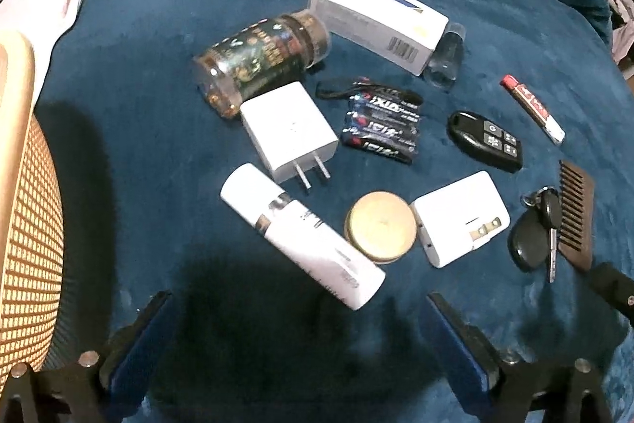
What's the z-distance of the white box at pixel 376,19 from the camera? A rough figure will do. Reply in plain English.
The z-distance from the camera to the white box at pixel 376,19 is 7 inches.

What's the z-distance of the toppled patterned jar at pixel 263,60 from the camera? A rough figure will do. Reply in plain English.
The z-distance from the camera to the toppled patterned jar at pixel 263,60 is 6 inches.

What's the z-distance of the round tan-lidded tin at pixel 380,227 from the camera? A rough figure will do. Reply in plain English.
The z-distance from the camera to the round tan-lidded tin at pixel 380,227 is 6 inches.

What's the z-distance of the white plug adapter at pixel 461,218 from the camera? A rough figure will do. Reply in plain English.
The z-distance from the camera to the white plug adapter at pixel 461,218 is 6 inches.

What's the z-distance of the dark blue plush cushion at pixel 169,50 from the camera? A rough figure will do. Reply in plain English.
The z-distance from the camera to the dark blue plush cushion at pixel 169,50 is 8 inches.

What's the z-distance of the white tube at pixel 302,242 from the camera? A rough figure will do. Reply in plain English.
The z-distance from the camera to the white tube at pixel 302,242 is 6 inches.

